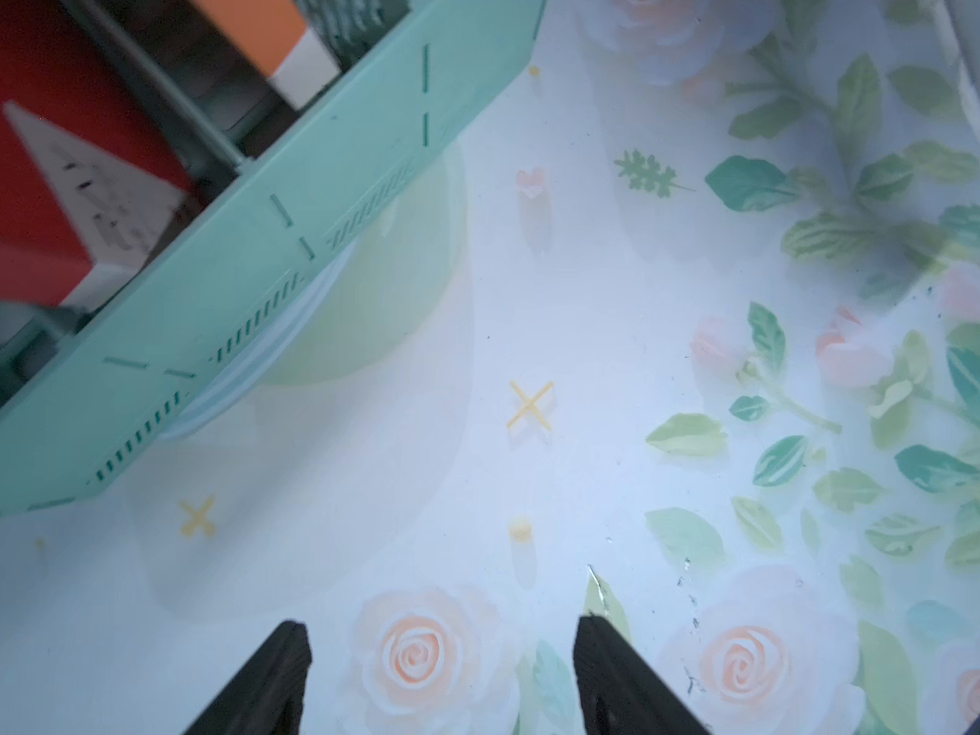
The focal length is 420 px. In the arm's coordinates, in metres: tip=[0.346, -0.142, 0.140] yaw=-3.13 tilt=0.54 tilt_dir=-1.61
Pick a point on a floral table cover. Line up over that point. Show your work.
Floral table cover: at (661, 384)
Going straight down, the gripper lands at: (440, 487)
Error right in the image: about 0.119 m
Error up in the image: about 0.051 m
Image right, in the arm's axes = (cos(yaw), sin(yaw)) = (cos(-3.13), sin(-3.13)) = (-1.000, -0.012)
Image up, in the arm's axes = (-sin(yaw), cos(yaw)) = (0.012, -1.000)
Move = error right * image right + error up * image up = 0.119 * (-1.000, -0.012) + 0.051 * (0.012, -1.000) = (-0.118, -0.052) m
Goal = tip + move = (0.346, -0.142) + (-0.118, -0.052) = (0.228, -0.194) m
Length of the move = sqrt((-0.118)^2 + (-0.052)^2) = 0.129 m
Already lined up (within 0.02 m)? 0.129 >= 0.02, so no
